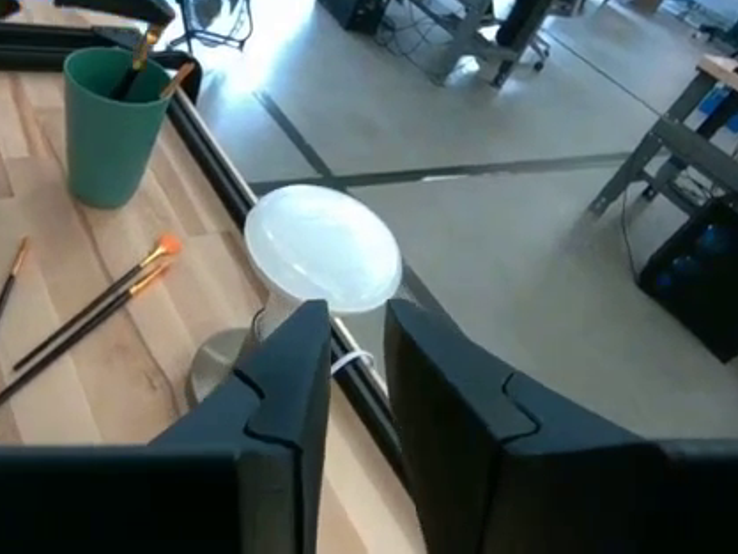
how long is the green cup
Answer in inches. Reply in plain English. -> From one end to the other, the green cup is roughly 5.4 inches.
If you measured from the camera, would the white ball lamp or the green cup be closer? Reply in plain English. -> Out of the white ball lamp and the green cup, closest to the camera is the white ball lamp.
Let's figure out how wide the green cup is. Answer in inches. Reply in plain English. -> To grasp the green cup, the gripper must open about 3.0 inches.
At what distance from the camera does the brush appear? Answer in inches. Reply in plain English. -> From where the picture was taken, the brush is about 19.4 inches away.
